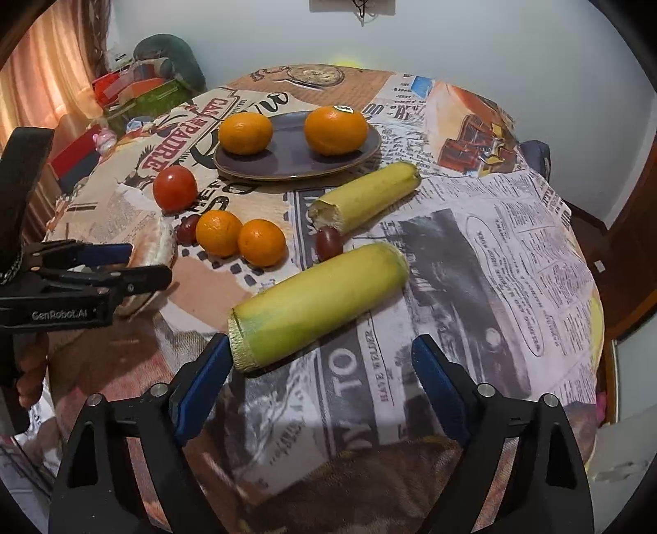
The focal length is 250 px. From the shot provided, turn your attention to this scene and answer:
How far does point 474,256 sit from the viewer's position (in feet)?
0.577

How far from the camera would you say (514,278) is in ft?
0.532

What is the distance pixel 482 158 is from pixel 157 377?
0.389m

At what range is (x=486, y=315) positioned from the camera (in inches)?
5.70

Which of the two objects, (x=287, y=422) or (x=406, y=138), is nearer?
(x=287, y=422)

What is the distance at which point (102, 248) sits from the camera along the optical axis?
0.506 feet

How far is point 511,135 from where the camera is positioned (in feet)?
1.127

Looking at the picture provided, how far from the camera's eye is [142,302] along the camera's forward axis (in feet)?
0.485

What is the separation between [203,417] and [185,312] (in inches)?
3.68

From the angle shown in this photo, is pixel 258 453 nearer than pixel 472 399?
No

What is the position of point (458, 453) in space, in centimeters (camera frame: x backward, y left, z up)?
(-9.8, -7.6, -10.0)

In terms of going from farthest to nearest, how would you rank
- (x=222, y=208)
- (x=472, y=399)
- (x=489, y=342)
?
(x=222, y=208), (x=489, y=342), (x=472, y=399)

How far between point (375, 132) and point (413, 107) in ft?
0.708

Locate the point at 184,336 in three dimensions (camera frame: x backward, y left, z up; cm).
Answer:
(-13.6, 8.3, -3.9)

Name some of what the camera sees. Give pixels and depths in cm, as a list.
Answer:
- red tomato [175, 189]: 20.7 cm
- purple plate [288, 164]: 25.4 cm
- newspaper-print cloth [493, 247]: 18.1 cm

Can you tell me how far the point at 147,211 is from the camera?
9.07 inches

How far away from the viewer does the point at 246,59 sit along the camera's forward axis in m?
1.010

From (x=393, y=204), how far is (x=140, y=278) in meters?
0.209
